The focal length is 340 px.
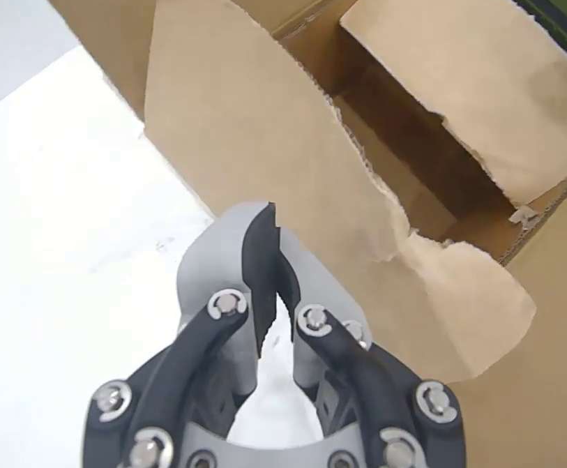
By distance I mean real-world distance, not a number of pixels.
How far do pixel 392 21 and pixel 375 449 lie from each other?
30.4cm

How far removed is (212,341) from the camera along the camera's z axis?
3.10 inches

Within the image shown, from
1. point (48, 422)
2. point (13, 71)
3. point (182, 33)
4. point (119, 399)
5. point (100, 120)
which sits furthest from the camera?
point (13, 71)

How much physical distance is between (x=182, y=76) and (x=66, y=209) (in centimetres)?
28.5

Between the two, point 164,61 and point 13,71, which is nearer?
point 164,61

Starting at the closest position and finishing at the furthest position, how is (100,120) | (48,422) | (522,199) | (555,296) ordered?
(555,296) → (522,199) → (48,422) → (100,120)

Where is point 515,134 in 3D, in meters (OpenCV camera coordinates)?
(0.176, -0.075, 0.249)

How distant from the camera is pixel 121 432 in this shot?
0.064 meters

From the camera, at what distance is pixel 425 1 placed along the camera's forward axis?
264 mm

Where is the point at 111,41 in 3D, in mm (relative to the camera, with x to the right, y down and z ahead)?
(-100, -112, 186)

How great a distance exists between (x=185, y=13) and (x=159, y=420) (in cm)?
16.8

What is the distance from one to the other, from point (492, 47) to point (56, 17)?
144.8 cm

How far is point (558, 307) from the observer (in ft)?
0.665

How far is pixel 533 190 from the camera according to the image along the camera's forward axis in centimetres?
24.6

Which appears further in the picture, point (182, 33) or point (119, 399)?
point (182, 33)

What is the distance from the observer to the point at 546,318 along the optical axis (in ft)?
0.661

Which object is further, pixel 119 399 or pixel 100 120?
pixel 100 120

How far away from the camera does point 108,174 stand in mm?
387

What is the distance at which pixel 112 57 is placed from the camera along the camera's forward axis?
0.191 metres

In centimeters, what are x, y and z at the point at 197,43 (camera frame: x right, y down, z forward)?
(-4.2, -9.3, 15.8)

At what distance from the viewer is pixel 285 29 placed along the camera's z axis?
0.823 feet

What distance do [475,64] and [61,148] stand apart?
441mm

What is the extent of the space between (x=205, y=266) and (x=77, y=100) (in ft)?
1.374
